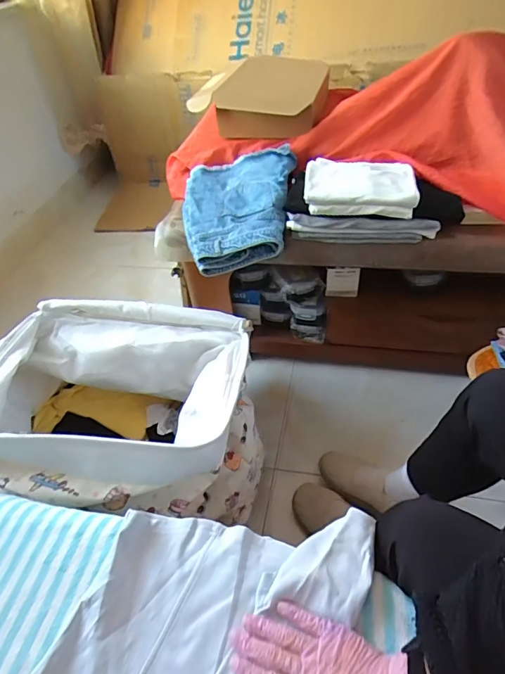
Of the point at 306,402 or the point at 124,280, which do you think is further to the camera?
the point at 124,280

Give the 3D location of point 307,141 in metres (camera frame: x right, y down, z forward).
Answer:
(0.133, -0.476, 1.054)

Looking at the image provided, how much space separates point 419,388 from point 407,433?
5.48 inches

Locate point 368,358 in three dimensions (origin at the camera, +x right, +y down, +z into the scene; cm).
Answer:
(32.4, 6.0, 121.0)

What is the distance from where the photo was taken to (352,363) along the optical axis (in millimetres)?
1237

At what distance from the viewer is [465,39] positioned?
962 mm

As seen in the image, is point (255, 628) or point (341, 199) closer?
point (255, 628)

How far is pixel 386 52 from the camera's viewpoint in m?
1.569

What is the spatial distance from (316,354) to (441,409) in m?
0.357

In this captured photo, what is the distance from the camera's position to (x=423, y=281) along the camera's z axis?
1007mm

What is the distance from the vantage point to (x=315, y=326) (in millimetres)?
1168

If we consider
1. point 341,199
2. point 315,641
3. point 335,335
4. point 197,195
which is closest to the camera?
point 315,641

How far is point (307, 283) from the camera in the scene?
1.064 metres

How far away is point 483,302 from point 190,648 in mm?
887

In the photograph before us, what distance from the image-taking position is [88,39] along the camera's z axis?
1.938m

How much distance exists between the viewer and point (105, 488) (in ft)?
2.202

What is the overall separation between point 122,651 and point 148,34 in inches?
86.58

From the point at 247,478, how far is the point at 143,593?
1.313 ft

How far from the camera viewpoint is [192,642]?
0.460 m

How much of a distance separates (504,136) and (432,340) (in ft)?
1.589

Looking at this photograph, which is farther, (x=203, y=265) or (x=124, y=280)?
(x=124, y=280)

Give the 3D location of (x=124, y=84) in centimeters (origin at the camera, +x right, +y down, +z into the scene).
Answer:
(-52.9, -104.5, 179.1)

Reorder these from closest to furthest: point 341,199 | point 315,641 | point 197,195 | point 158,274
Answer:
point 315,641 < point 341,199 < point 197,195 < point 158,274
